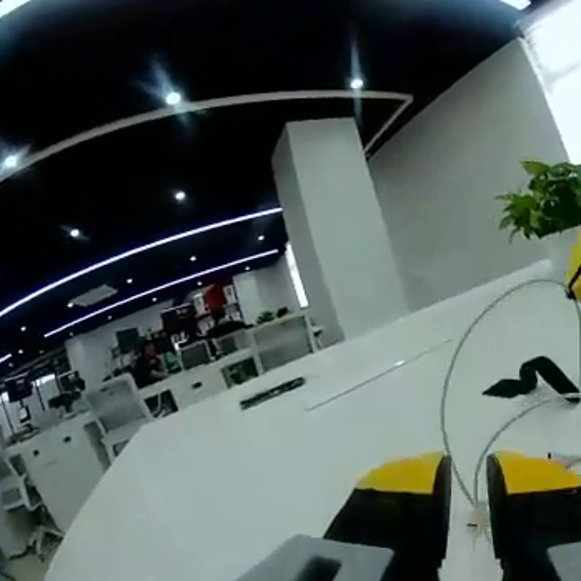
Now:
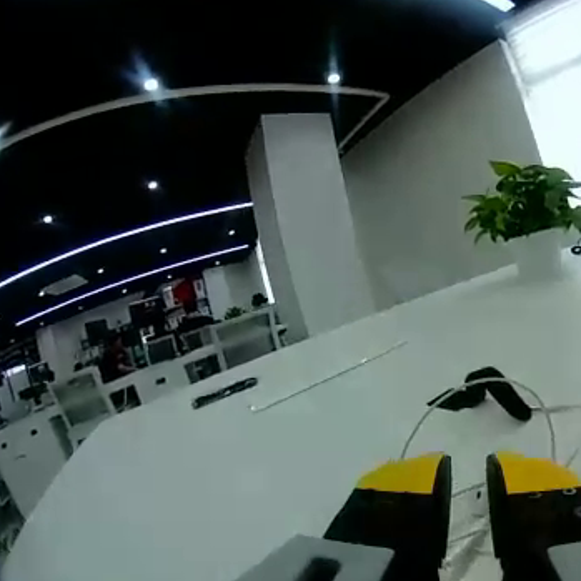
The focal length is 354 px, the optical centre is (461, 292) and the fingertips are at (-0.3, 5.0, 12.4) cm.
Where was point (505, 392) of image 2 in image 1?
[556, 378]
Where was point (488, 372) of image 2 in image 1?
[541, 361]
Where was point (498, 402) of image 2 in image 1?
[552, 387]
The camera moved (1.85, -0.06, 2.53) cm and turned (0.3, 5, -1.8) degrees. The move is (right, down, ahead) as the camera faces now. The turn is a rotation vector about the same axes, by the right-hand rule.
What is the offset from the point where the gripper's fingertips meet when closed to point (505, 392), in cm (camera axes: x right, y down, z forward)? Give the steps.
In image 1: (556, 378)
Lens distortion: too large to triangulate
Depth by eye ≈ 25.9 cm
Right of the camera ≈ 3.3 cm
Down from the camera ≈ 7.5 cm
Offset = (right, down, depth) - fingertips = (3.3, 7.5, 25.9) - (-0.3, 5.0, 12.4) = (3.6, 2.5, 13.5) cm
If I closed now, would that point be between the fingertips? no
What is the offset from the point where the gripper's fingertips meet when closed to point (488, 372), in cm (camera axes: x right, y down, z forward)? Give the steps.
In image 1: (541, 361)
Lens distortion: too large to triangulate
Depth by eye ≈ 28.9 cm
Right of the camera = (x - centre x) · depth / focal length = (488 - 461) · 28.9 / 354 = 2.2 cm
Down from the camera = (y - centre y) · depth / focal length = (372 - 292) · 28.9 / 354 = 6.5 cm
Offset = (right, down, depth) - fingertips = (2.2, 6.5, 28.9) - (-0.3, 5.0, 12.4) = (2.5, 1.5, 16.5) cm
If I closed now, would that point be between the fingertips? no
